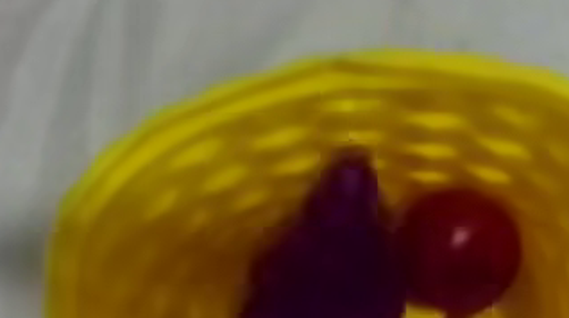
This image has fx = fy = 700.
The surface at (430, 304) vs the surface at (212, 0): is the first one farther from the camera? Answer yes or no. -> No
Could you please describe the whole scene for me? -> A yellow basket with a woven-looking pattern stands in front of a pale, whitish background. Inside it are a dark purple object that narrows towards the top and a shiny, round red object. The picture is rather blurry.
Tell me how far into the scene the surface at (494, 204) sits, measured from the camera. Use metres. -> 0.262 m
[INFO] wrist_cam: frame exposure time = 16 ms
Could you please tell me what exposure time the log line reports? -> 16 ms
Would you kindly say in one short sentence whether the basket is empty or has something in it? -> The basket has things in it.
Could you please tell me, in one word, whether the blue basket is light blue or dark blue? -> Yellow
